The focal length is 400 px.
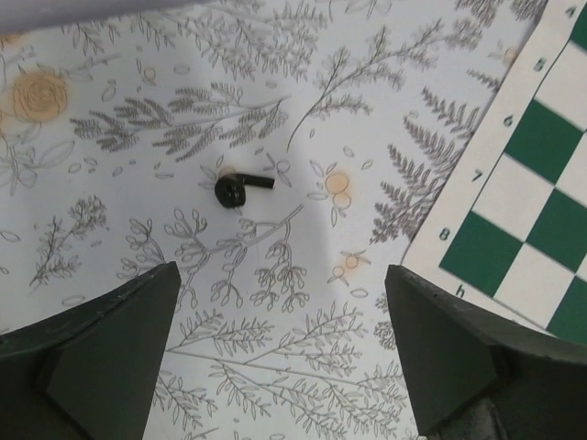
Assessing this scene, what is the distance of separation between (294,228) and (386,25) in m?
0.122

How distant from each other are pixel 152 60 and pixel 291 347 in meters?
0.167

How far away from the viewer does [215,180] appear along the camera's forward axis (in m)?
0.206

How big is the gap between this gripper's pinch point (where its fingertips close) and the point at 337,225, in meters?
0.072

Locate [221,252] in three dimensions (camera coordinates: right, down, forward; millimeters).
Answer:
(-38, 17, 206)

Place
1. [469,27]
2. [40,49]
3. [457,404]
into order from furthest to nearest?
1. [469,27]
2. [40,49]
3. [457,404]

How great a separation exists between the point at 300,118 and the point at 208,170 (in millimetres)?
56

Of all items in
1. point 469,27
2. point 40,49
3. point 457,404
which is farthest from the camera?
point 469,27

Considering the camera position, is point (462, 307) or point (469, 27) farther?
point (469, 27)

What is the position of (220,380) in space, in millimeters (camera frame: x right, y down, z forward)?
(-38, 85, 206)

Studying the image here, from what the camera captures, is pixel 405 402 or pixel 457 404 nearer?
pixel 457 404

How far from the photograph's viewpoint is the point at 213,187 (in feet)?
0.674

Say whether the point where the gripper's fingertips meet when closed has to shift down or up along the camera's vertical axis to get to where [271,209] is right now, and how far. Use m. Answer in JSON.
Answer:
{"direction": "up", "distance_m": 0.026}

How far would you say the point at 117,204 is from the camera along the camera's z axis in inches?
7.87

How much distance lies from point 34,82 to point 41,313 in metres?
0.117

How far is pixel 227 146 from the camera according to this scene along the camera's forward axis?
0.676 ft

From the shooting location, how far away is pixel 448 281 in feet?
0.715

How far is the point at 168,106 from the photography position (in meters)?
0.203

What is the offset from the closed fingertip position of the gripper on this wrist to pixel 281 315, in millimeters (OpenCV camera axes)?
(-2, 31, 60)

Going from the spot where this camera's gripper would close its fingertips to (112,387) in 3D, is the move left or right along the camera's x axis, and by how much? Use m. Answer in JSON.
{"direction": "left", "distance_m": 0.039}

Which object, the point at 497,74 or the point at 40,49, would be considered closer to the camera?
the point at 40,49

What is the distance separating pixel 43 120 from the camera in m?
0.196

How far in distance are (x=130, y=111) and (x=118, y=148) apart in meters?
0.020

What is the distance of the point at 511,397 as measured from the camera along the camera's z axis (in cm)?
6.9

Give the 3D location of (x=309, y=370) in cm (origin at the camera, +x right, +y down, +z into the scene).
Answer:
(0.9, 8.1, 21.1)

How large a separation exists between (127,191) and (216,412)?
0.125 metres

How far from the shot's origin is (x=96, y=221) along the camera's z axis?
199mm
